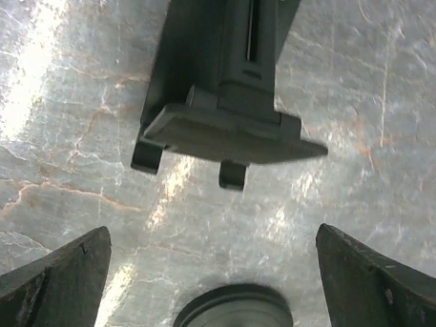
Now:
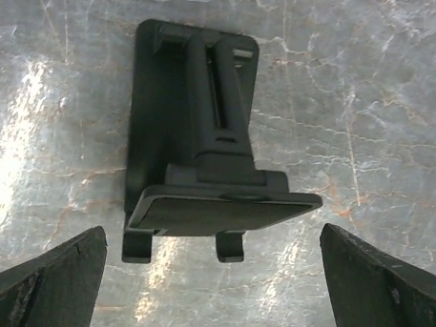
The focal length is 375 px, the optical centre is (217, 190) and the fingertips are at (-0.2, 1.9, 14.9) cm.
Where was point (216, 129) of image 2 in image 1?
[244, 61]
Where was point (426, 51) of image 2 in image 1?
out of view
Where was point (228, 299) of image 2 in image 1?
[239, 216]
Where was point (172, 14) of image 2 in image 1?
out of view
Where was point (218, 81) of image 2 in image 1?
[257, 11]
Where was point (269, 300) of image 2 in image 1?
[277, 222]
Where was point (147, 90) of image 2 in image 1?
[185, 3]
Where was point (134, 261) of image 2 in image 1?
[144, 170]
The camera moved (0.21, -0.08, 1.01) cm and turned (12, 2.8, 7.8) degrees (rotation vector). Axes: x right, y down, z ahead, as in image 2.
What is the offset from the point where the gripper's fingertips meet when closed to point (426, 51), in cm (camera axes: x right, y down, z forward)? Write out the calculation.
Same point in image 1: out of view, so can't triangulate
Depth ~ 25.3 cm
Right of the camera ~ 14.3 cm
Down from the camera ~ -9.4 cm
Offset = (right, down, depth) - fingertips = (14.3, -9.4, 25.3) - (-0.2, 1.9, 14.9) = (14.5, -11.3, 10.4) cm
Would the fingertips close on that exact spot? no
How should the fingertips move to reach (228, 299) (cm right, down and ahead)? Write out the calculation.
Same point in image 1: (239, 216)
Lens distortion: small
Without the rotation = (239, 216) rotated by (-12, -2.8, -7.8) degrees = (230, 295)
Disparity in y = 295 - 299 = -4 px, too small to triangulate
Depth ~ 26.7 cm
Right of the camera = (x - centre x) * depth / focal length = (228 - 217) * 26.7 / 375 = 0.8 cm
Down from the camera = (y - centre y) * depth / focal length = (299 - 190) * 26.7 / 375 = 7.8 cm
Offset = (right, down, depth) - fingertips = (0.8, 7.8, 26.7) - (-0.2, 1.9, 14.9) = (1.0, 5.9, 11.8) cm
Would the fingertips close on that exact spot? no
